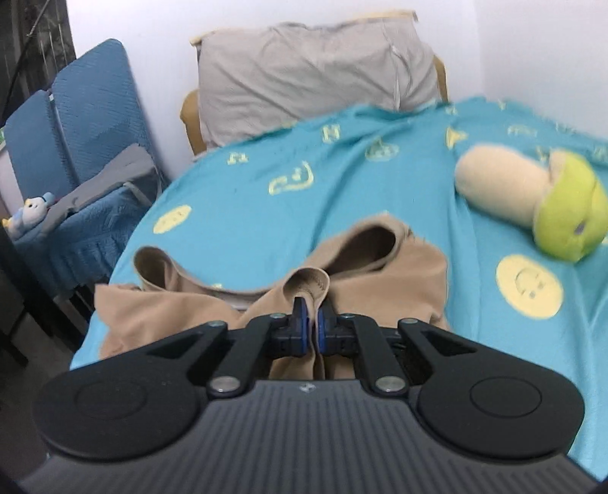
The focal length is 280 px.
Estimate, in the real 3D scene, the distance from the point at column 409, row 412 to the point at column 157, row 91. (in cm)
109.9 cm
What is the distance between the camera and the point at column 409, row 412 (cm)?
4.7 cm
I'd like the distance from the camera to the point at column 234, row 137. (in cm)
69.1 cm
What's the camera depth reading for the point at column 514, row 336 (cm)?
16.2 cm
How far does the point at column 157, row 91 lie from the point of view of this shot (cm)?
81.0 cm
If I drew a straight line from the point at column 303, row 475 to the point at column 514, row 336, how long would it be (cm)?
20.5 cm
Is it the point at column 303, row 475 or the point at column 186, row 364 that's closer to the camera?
The point at column 303, row 475
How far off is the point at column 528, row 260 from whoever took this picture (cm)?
21.5 cm
